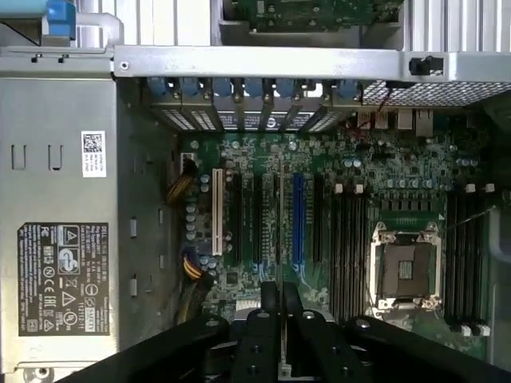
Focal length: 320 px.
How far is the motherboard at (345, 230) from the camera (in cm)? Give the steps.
Real size ≈ 31.1 cm
Edges: (183, 223), (477, 236)
Size in pixels = sqrt((477 - 183)^2 + (236 - 223)^2) = 294 px
Distance from the camera = focal length * real size / size in pixels = 320 * 31.1 / 294 = 33.9 cm
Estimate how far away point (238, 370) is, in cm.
7.5
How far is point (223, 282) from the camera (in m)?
0.327
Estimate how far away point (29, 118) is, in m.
0.171
